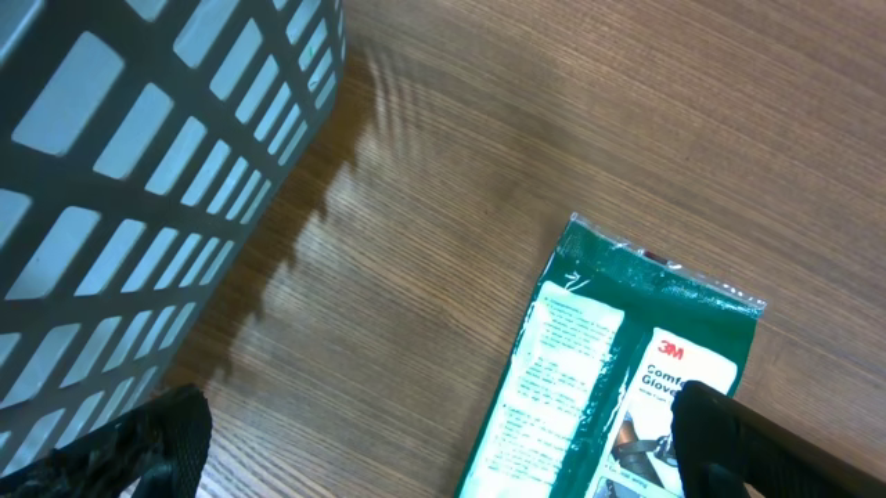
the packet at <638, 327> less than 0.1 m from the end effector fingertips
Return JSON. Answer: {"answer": false}
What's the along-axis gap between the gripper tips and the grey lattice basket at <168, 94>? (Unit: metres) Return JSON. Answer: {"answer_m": 0.057}
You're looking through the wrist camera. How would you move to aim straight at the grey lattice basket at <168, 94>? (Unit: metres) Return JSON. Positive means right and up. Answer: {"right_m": -0.075, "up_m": 0.057}
